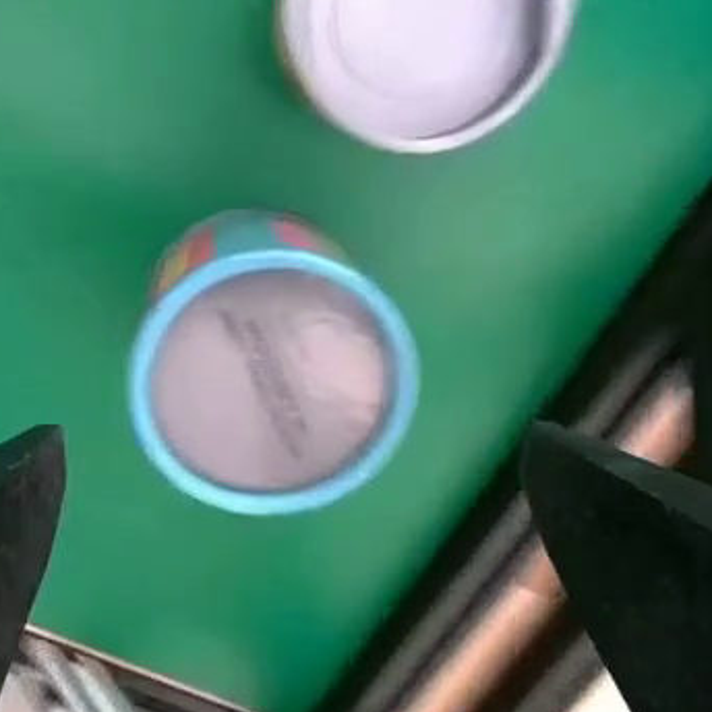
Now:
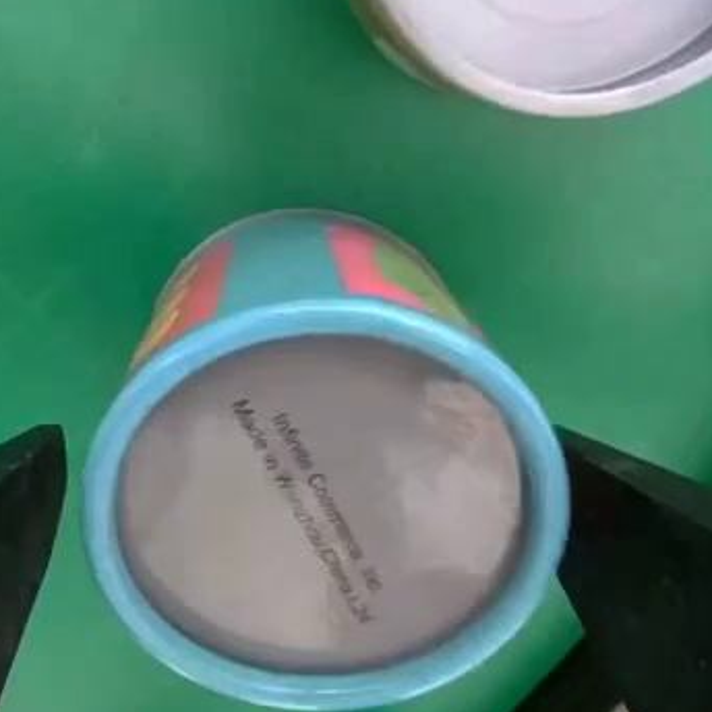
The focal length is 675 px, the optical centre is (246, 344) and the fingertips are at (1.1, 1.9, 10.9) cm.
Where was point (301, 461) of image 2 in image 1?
[259, 350]
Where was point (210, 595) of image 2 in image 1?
[203, 440]
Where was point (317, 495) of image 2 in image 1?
[268, 371]
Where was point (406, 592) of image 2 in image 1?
[323, 434]
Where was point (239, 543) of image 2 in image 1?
[221, 403]
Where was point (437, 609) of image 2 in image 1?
[345, 445]
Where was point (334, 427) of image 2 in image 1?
[277, 326]
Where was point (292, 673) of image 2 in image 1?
[252, 493]
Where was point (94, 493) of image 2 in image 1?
[133, 366]
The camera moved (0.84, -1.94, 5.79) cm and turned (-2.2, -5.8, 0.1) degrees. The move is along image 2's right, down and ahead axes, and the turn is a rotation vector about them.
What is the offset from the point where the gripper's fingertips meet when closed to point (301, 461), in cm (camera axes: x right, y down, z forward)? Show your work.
In image 1: (259, 350)
Lens distortion: small
Corrected for the turn = (259, 350) rotated by (2.2, 5.8, -0.1) degrees = (328, 324)
Parallax in y = 324 - 461 = -137 px
Pixels from centre = 324 - 344 = -20 px
Depth = (focal length × move down - pixels from centre × move ahead) / parallax = (675 × (-1.94) - (-20) × 5.79) / (-137) = (-1309.5 - (-115.8)) / (-137) = -1193.7 / (-137) = 8.7 cm
Right of the camera = (x - centre x) × depth / focal length = (301 - 246) × 8.7 / 675 = 0.7 cm
Down from the camera = (y - centre y) × depth / focal length = (461 - 344) × 8.7 / 675 = 1.5 cm
From the fingertips = (right, down, depth) - fingertips = (0.7, 1.5, 8.7) - (1.1, 1.9, 10.9) = (-0.4, -0.4, -2.2) cm
Would closing now pinch that exact spot? maybe
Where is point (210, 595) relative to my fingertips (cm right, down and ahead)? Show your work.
In image 1: (203, 440)
Lens distortion: small
Corrected for the turn = (203, 440) rotated by (2.2, 5.8, -0.1) degrees = (272, 414)
Parallax in y = 414 - 595 = -181 px
Pixels from centre = 414 - 344 = 70 px
Depth = (focal length × move down - pixels from centre × move ahead) / parallax = (675 × (-1.94) - 70 × 5.79) / (-181) = (-1309.5 - 405.3) / (-181) = -1714.8 / (-181) = 9.5 cm
Right of the camera = (x - centre x) × depth / focal length = (210 - 246) × 9.5 / 675 = -0.5 cm
Down from the camera = (y - centre y) × depth / focal length = (595 - 344) × 9.5 / 675 = 3.5 cm
From the fingertips = (right, down, depth) - fingertips = (-0.5, 3.5, 9.5) - (1.1, 1.9, 10.9) = (-1.6, 1.6, -1.4) cm
Would closing now pinch that exact spot? maybe
